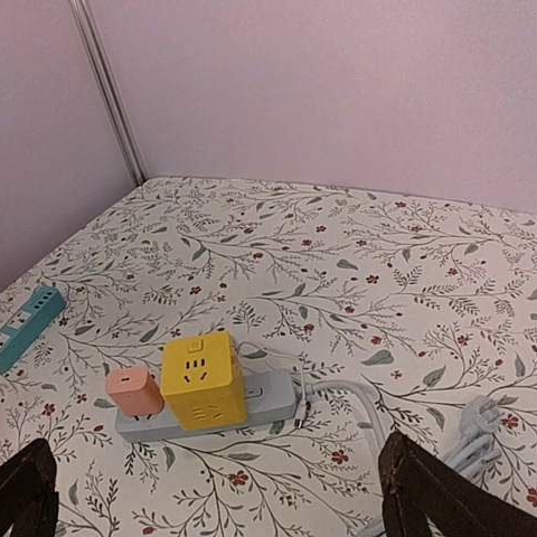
How much more forward travel do the fingers need to be level with the pink plug at [130, 386]?
Answer: 18.5 cm
How far past the fingertips, in the pointing direction, is the grey power strip?
Answer: 18.0 cm
How far must the jaws travel forward to reach the level of the yellow plug at [203, 375]?
Answer: 16.7 cm
can u tell if the grey power strip is left or right of gripper
Answer: Right
